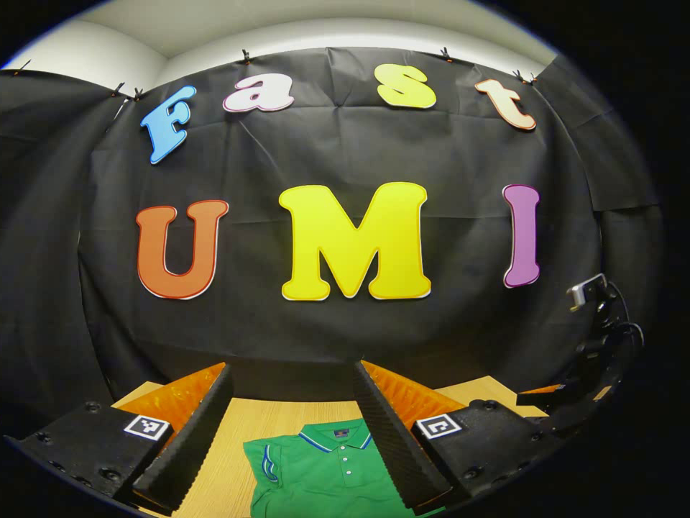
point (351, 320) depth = 47.9cm.
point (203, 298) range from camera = 44.4cm.
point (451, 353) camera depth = 53.4cm.
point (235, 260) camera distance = 45.9cm.
